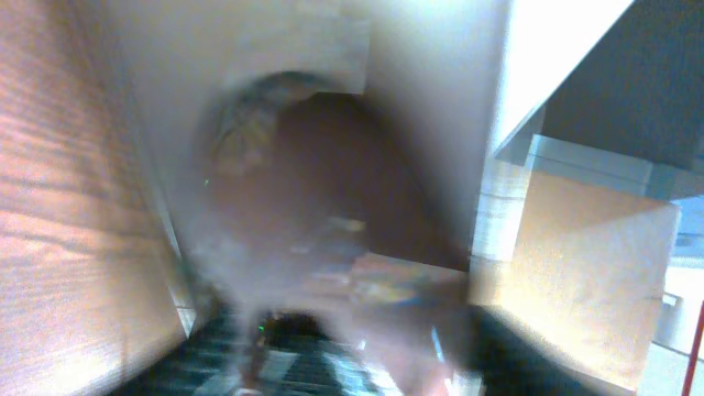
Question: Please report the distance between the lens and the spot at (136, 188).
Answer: Roughly 12.4 inches.

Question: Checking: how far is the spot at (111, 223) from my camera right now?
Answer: That's 11.8 inches.

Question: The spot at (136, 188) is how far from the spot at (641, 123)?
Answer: Just about 33.8 inches.

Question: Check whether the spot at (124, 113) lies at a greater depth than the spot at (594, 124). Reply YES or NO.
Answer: NO

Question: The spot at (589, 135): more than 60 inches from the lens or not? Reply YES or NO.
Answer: NO

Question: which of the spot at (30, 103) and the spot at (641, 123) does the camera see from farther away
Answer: The spot at (641, 123).

